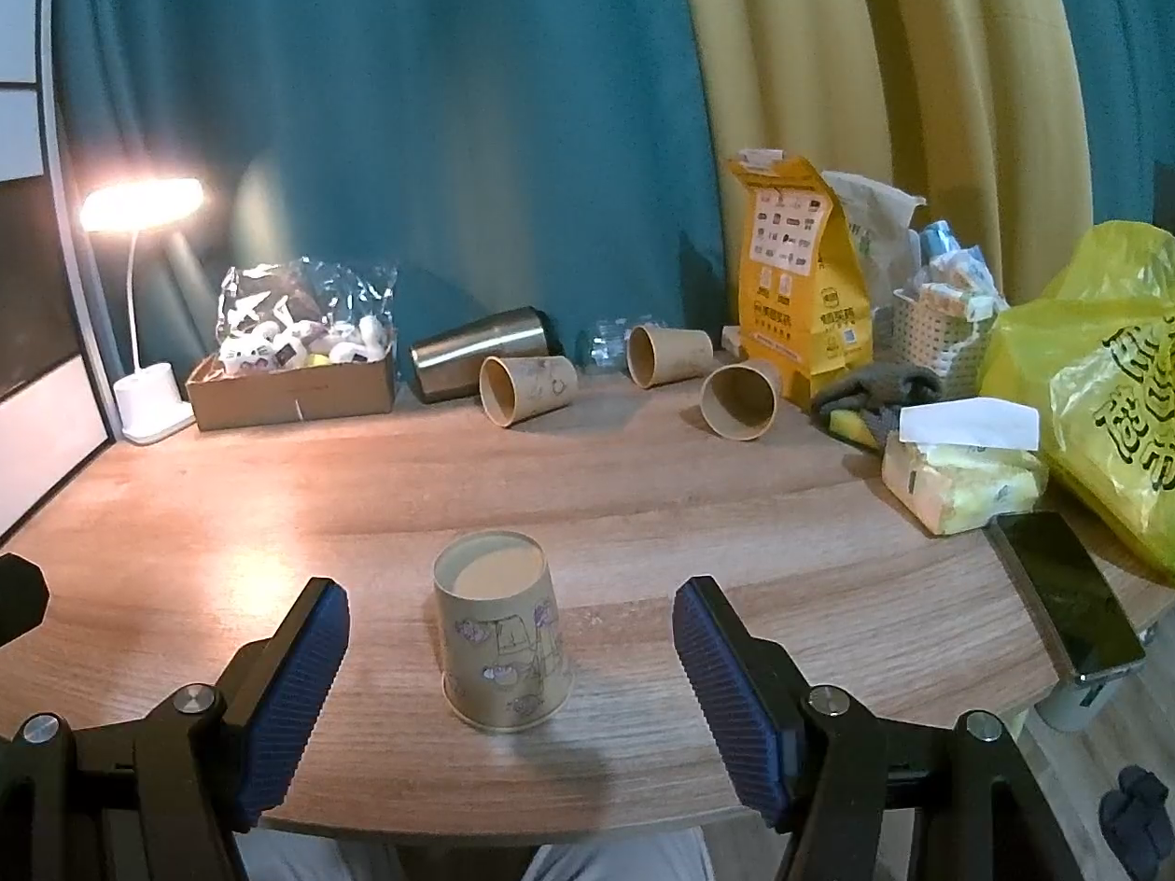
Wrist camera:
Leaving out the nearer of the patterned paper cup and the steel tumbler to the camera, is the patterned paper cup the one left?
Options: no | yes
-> no
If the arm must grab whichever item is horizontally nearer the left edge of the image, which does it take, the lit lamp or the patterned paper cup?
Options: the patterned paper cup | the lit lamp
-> the lit lamp
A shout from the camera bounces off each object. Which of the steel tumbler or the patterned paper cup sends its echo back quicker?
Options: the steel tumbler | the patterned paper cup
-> the patterned paper cup
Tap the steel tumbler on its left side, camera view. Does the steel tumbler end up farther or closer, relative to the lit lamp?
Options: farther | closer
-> farther
